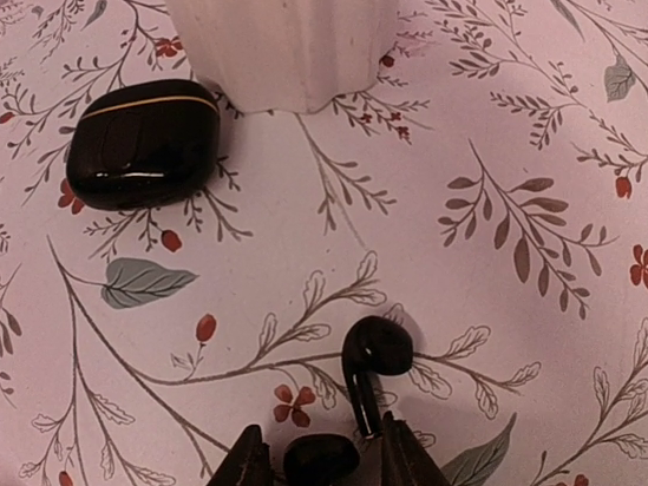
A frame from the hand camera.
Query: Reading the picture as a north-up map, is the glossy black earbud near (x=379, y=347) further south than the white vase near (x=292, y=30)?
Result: Yes.
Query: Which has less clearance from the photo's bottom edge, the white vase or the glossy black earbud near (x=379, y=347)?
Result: The glossy black earbud.
